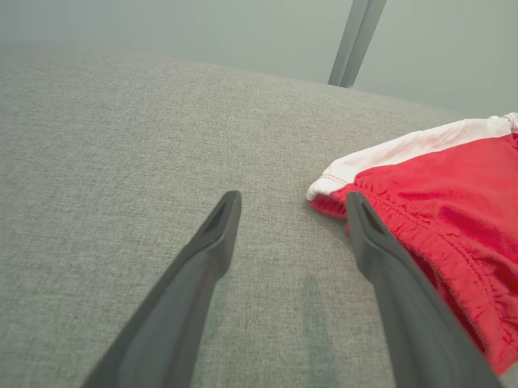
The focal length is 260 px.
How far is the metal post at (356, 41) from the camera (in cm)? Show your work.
Physical size ≈ 6.1 cm
Edges: (342, 36), (368, 46)
Size in pixels = sqrt((368 - 342)^2 + (46 - 36)^2) = 28 px
Depth = focal length * physical size / size in pixels = 260 * 6.1 / 28 = 56.6 cm
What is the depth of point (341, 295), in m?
0.135
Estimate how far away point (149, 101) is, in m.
0.215
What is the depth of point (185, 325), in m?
0.064
